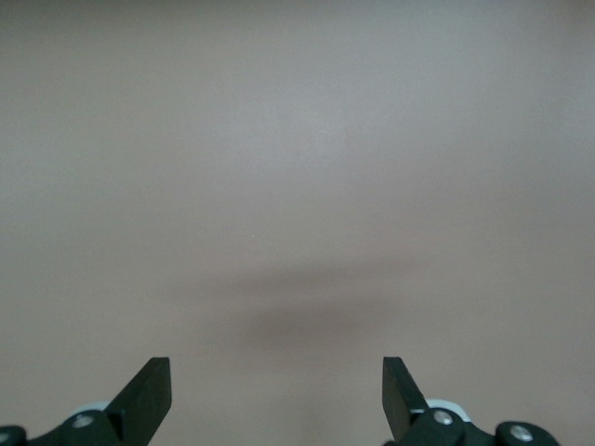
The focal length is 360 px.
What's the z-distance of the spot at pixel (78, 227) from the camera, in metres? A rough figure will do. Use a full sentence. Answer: The camera depth at the spot at pixel (78, 227) is 0.62 meters.
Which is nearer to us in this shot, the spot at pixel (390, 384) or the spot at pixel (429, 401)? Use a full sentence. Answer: Of the spot at pixel (390, 384) and the spot at pixel (429, 401), the one in front from the camera's view is the spot at pixel (390, 384).
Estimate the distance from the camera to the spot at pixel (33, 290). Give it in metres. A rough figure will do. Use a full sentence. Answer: The image puts the spot at pixel (33, 290) at a depth of 0.63 meters.
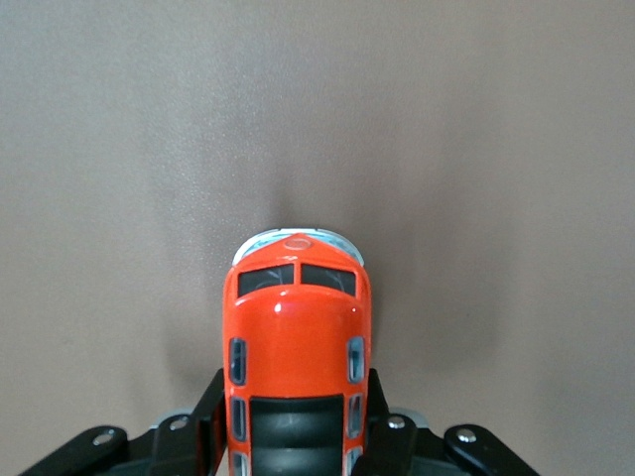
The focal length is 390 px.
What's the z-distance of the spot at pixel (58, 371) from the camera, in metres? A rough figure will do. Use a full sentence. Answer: The camera depth at the spot at pixel (58, 371) is 0.16 meters.
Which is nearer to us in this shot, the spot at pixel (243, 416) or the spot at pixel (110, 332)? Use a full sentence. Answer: Of the spot at pixel (243, 416) and the spot at pixel (110, 332), the one in front from the camera's view is the spot at pixel (243, 416).
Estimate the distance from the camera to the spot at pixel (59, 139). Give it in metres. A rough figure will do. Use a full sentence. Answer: The image puts the spot at pixel (59, 139) at a depth of 0.15 meters.
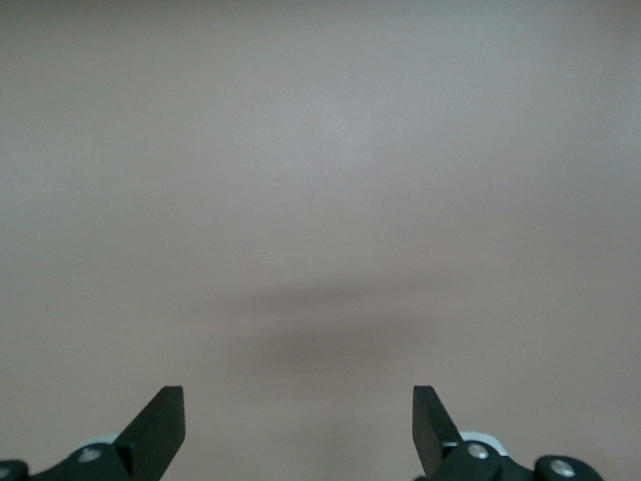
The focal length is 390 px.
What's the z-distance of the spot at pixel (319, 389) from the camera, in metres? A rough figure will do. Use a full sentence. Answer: The camera depth at the spot at pixel (319, 389) is 0.63 meters.
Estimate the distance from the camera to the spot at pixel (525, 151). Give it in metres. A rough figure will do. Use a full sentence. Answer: The image puts the spot at pixel (525, 151) at a depth of 0.58 meters.
